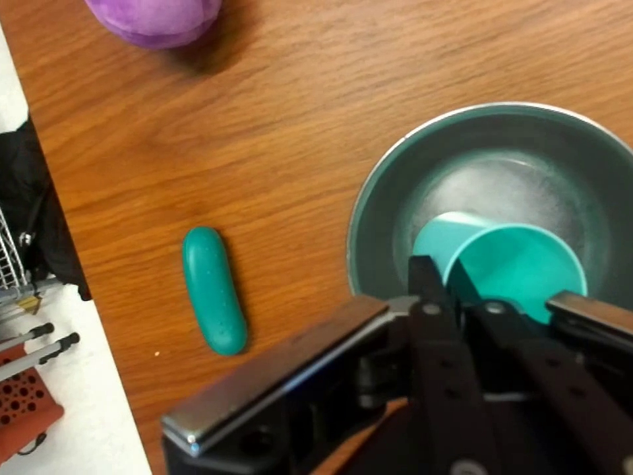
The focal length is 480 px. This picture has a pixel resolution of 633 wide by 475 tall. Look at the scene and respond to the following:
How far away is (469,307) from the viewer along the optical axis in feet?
0.433

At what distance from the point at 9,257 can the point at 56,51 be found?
1.044m

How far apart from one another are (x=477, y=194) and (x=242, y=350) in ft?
0.520

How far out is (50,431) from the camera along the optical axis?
134.9 centimetres

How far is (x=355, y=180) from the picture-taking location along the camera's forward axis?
24.9cm

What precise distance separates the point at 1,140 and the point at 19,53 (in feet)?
3.373

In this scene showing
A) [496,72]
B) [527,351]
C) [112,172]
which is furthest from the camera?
[112,172]

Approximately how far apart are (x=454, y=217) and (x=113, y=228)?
0.665 ft

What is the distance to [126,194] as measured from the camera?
0.964ft

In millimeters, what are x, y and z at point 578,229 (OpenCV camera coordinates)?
(114, -3, 202)

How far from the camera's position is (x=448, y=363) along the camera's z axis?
96 mm

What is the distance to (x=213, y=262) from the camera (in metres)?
0.261

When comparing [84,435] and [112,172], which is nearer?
[112,172]

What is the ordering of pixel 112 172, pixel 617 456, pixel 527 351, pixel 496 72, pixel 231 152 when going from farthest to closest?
pixel 112 172
pixel 231 152
pixel 496 72
pixel 527 351
pixel 617 456

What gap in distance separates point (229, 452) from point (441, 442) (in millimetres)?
36

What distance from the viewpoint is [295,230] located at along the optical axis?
10.36 inches

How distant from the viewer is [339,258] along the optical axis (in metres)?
0.257

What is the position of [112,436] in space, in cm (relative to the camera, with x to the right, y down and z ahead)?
(-52.2, 51.3, 129.4)

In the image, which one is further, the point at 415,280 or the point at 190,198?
the point at 190,198

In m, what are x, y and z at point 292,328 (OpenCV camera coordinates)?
(-0.013, 0.051, 0.271)

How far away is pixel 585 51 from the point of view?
0.682 ft

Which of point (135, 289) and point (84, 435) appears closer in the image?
point (135, 289)

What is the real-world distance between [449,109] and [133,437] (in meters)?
1.302
